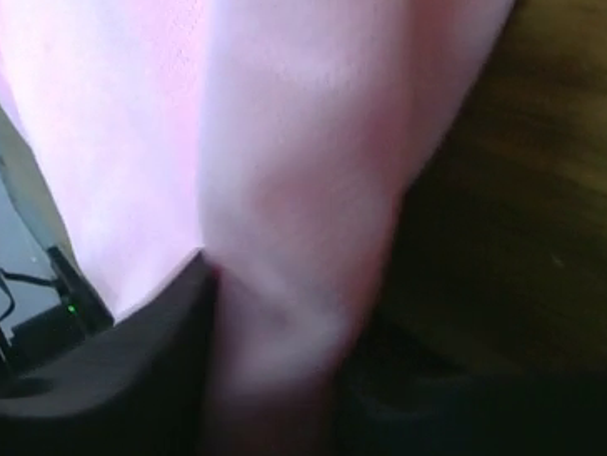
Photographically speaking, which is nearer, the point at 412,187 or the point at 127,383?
the point at 127,383

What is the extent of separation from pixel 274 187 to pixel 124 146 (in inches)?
3.59

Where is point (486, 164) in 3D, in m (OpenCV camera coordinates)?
(0.027, -0.010, 0.099)

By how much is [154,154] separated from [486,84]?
0.093 m

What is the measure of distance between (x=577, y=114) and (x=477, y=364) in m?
0.059

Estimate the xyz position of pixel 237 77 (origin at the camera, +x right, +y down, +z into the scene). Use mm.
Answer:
(-10, -22, 95)

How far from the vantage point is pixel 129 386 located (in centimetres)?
7.7

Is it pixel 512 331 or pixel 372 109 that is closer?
pixel 372 109

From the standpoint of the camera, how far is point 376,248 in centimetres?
10.2

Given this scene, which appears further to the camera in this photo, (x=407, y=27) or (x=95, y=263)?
(x=95, y=263)

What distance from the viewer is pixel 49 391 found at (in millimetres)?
73

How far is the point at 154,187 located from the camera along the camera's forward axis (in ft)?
0.551

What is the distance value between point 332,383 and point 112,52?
103 millimetres

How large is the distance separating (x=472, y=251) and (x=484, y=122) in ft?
0.081

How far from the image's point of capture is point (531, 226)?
0.319ft

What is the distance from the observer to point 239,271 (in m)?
0.111

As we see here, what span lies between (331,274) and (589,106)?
0.044 metres

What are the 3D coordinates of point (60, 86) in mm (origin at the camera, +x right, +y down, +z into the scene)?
(-75, -44, 197)

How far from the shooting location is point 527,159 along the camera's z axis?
92mm

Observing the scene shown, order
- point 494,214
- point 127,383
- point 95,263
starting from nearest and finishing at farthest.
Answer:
point 127,383
point 494,214
point 95,263

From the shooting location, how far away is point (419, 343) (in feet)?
0.304

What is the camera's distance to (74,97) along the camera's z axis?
193 mm

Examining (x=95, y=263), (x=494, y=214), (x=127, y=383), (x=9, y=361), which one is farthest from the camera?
(x=9, y=361)
